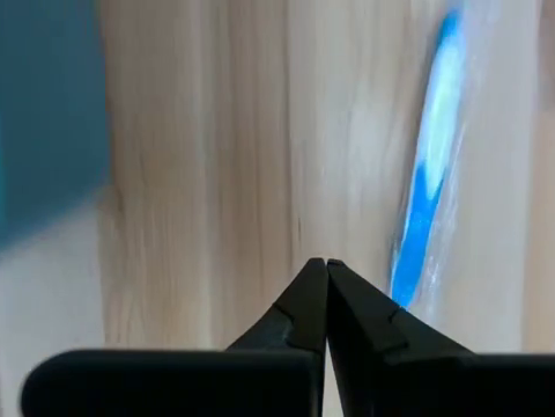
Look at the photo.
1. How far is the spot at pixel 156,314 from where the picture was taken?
Around 15.3 cm
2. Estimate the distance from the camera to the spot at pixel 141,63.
Around 14.2 cm
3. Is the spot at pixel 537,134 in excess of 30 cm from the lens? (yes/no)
No
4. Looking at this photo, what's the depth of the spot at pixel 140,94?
Around 14.3 cm
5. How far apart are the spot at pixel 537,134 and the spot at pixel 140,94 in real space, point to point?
Around 15.5 cm
